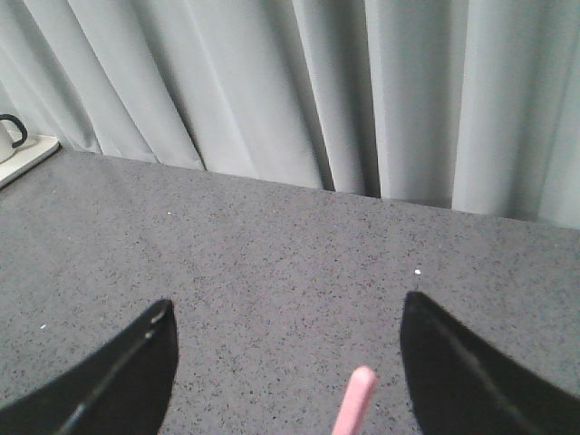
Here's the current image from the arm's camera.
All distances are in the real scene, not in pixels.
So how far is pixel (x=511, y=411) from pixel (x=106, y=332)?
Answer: 45.9 centimetres.
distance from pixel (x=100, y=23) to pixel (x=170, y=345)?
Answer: 55.1 centimetres.
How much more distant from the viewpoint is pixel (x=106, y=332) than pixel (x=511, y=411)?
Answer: 39.3 centimetres.
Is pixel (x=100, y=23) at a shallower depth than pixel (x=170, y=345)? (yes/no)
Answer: No.
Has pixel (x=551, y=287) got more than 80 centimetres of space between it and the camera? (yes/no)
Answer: No.
